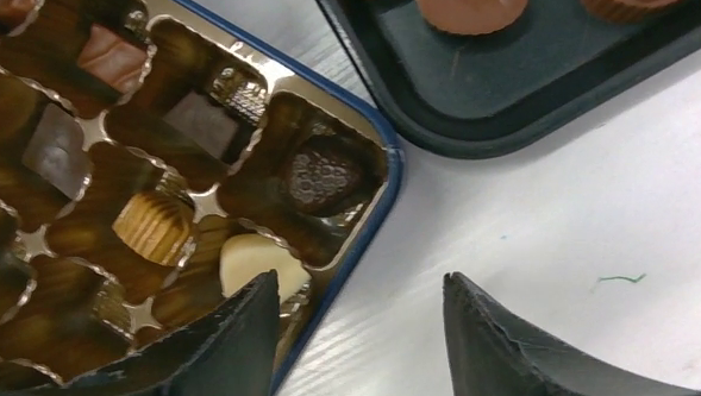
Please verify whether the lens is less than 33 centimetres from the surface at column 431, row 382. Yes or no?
Yes.
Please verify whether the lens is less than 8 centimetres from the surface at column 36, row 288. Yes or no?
No.
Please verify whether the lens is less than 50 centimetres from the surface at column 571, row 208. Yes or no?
Yes.
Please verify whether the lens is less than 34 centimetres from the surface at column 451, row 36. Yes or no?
Yes.
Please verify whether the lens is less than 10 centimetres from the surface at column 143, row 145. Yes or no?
No.
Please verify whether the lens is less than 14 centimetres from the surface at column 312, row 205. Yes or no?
No.
